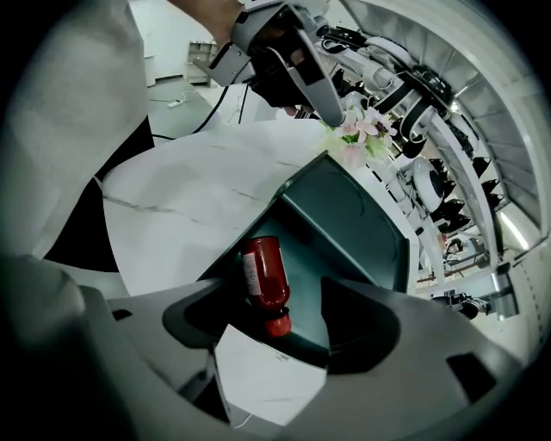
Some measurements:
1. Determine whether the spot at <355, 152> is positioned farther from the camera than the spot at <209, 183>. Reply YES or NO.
YES
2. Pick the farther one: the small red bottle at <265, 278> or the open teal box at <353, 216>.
open teal box
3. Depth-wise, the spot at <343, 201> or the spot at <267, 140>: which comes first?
spot at <343, 201>
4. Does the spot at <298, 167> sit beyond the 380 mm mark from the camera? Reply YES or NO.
NO
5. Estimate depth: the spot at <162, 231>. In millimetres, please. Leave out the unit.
140
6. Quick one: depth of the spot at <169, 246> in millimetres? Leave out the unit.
137
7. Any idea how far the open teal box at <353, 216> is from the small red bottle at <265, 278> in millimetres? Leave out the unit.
145
